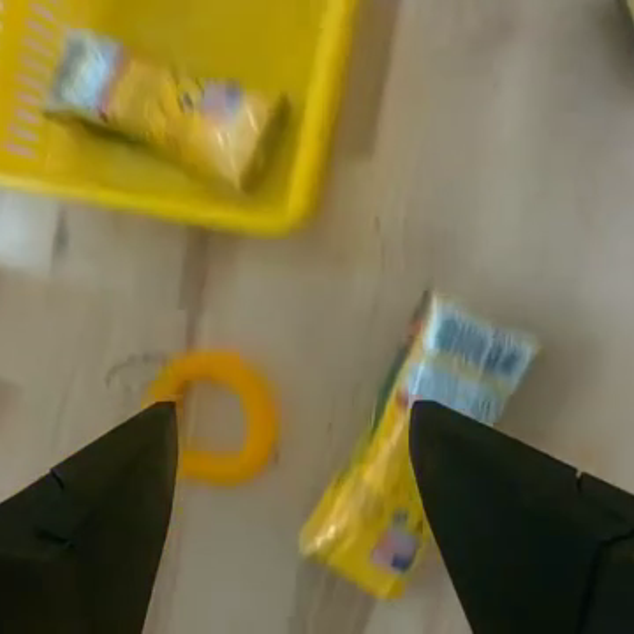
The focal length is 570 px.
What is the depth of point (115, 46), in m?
0.205
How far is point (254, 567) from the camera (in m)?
0.207
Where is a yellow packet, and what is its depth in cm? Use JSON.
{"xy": [201, 120], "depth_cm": 19.2}
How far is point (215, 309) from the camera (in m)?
0.215
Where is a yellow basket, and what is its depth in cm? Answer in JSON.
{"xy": [265, 43], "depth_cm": 20.6}
